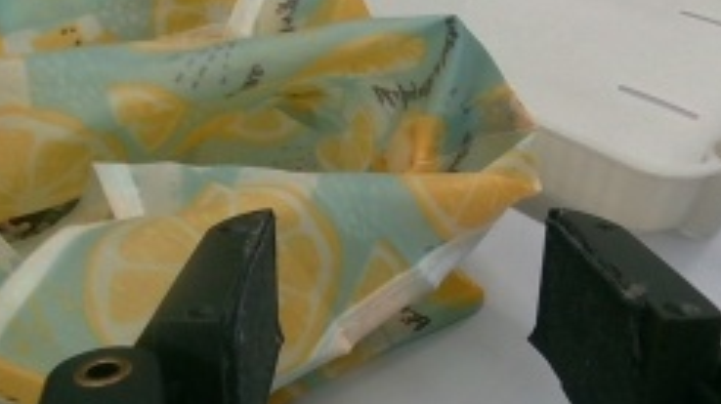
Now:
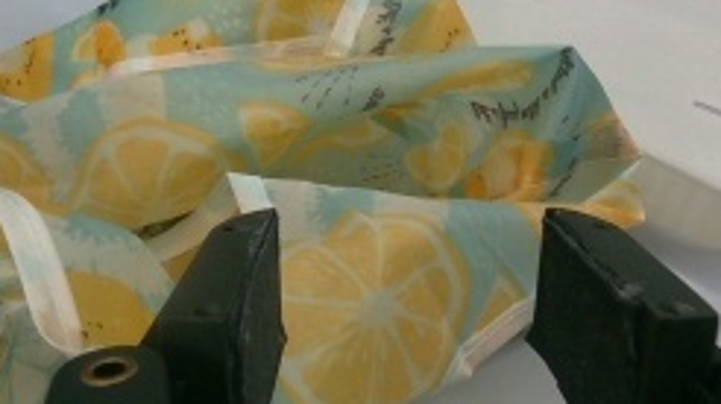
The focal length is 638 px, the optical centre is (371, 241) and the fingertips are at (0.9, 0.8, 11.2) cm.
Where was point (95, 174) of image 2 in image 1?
out of view
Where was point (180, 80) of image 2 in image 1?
[44, 64]
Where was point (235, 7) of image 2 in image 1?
[130, 1]
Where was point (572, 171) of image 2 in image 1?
[468, 146]
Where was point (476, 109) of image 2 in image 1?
[379, 94]
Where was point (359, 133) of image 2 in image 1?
[264, 124]
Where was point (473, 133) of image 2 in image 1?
[379, 118]
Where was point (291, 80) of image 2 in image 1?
[164, 59]
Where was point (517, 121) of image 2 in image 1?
[415, 101]
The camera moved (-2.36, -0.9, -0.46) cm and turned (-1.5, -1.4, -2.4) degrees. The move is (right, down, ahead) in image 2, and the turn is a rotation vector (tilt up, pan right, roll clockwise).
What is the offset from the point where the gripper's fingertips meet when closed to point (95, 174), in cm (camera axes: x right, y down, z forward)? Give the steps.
In image 1: out of view, so can't triangulate
Depth by eye ~ 15.6 cm
Right of the camera = (x - centre x) * depth / focal length = (95 - 371) * 15.6 / 638 = -6.7 cm
Down from the camera = (y - centre y) * depth / focal length = (174 - 241) * 15.6 / 638 = -1.6 cm
From the fingertips = (right, down, depth) - fingertips = (-6.7, -1.6, 15.6) - (0.9, 0.8, 11.2) = (-7.6, -2.4, 4.4) cm
Would the fingertips close on that exact spot? no
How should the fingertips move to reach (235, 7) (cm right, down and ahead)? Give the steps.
In image 1: (130, 1)
Lens distortion: small
With the camera's turn undone = (130, 1) rotated by (1.5, 1.4, 2.4) degrees = (156, -26)
Parallax in x = 156 - 235 = -79 px
Pixels from centre = 156 - 371 = -215 px
Depth = (focal length * move right - pixels from centre * move ahead) / parallax = (638 * (-2.36) - (-215) * (-0.46)) / (-79) = (-1505.68 - 98.9) / (-79) = -1604.58 / (-79) = 20.3 cm
Right of the camera = (x - centre x) * depth / focal length = (235 - 371) * 20.3 / 638 = -4.3 cm
Down from the camera = (y - centre y) * depth / focal length = (7 - 241) * 20.3 / 638 = -7.4 cm
From the fingertips = (right, down, depth) - fingertips = (-4.3, -7.4, 20.3) - (0.9, 0.8, 11.2) = (-5.2, -8.2, 9.1) cm
Would the fingertips close on that exact spot? no
